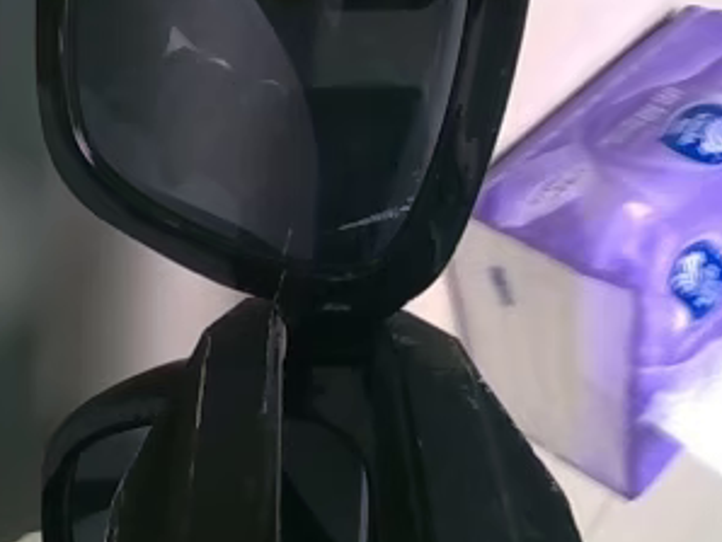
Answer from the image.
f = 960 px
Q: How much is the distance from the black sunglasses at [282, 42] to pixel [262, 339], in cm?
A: 3.5 cm
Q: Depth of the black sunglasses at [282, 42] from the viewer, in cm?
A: 11.1 cm
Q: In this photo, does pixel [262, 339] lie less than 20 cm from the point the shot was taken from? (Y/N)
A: Y
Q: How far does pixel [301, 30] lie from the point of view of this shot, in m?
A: 0.110 m
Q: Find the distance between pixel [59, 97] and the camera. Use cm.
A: 11.3 cm
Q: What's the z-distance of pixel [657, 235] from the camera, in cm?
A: 24.9 cm
